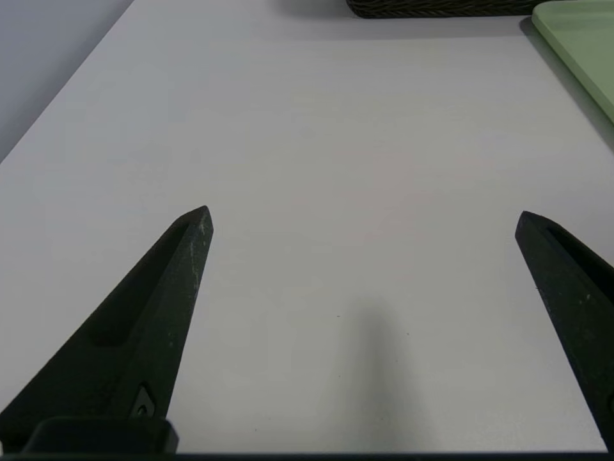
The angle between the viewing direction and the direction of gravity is 43 degrees.
